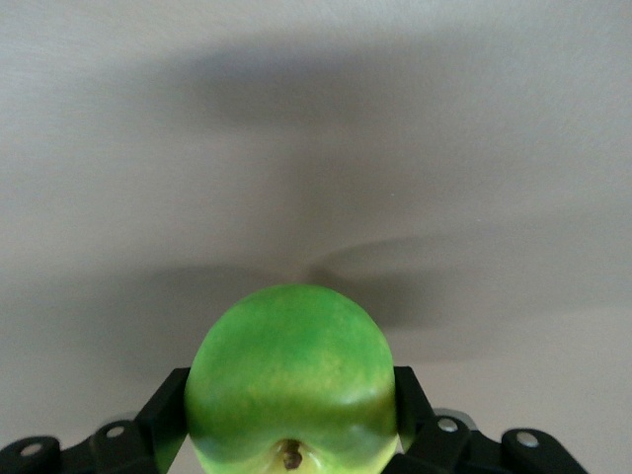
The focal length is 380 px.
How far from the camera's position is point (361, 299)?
7.53 inches

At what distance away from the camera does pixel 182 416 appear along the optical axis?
0.447ft

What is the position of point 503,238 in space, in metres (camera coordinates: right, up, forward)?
(0.082, 0.000, 0.169)

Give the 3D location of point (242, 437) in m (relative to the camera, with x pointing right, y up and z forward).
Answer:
(-0.023, -0.061, 0.115)

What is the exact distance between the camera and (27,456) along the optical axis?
0.312 feet

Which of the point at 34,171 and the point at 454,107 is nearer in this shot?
the point at 454,107

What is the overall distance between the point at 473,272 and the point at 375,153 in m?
0.07

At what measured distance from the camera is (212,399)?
11.8 cm

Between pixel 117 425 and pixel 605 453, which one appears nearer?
pixel 117 425

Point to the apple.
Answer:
(291, 350)

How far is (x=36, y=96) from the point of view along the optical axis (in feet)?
0.51

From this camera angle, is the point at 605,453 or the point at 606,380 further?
the point at 605,453

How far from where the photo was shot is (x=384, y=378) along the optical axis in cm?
12.8

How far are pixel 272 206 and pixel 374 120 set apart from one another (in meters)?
0.06

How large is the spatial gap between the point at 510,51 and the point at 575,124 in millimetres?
39

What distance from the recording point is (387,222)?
0.17 meters

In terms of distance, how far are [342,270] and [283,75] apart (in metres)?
0.09

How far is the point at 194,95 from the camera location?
0.492 ft
